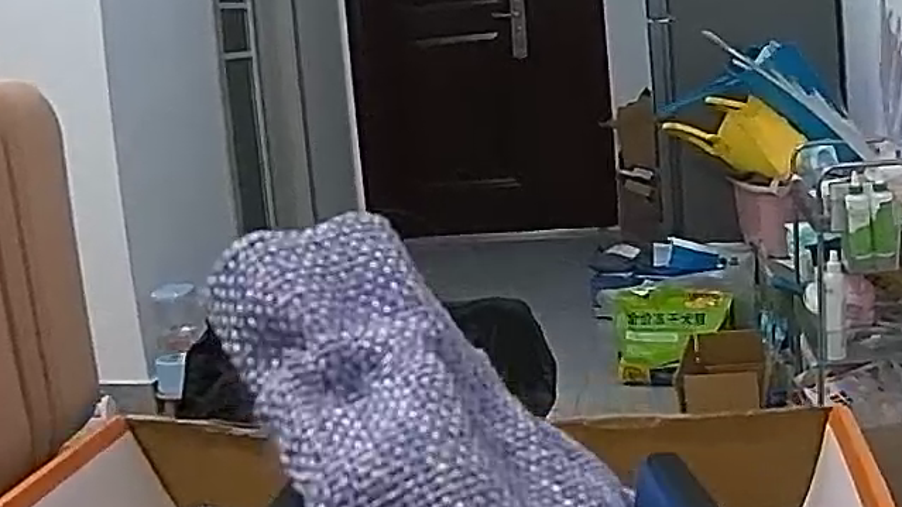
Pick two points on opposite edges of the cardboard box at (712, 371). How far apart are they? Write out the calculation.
Real size: about 17.9 cm
Endpoints: (679, 371), (765, 371)
Size in pixels = 765 - 679 = 86 px
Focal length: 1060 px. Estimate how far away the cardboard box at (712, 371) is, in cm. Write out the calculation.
Depth = focal length * real size / size in pixels = 1060 * 17.9 / 86 = 220.6 cm
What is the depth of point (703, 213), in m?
2.975
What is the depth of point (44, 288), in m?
0.550
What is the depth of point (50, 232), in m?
0.558
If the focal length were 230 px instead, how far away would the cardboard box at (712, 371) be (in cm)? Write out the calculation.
Depth = focal length * real size / size in pixels = 230 * 17.9 / 86 = 47.9 cm
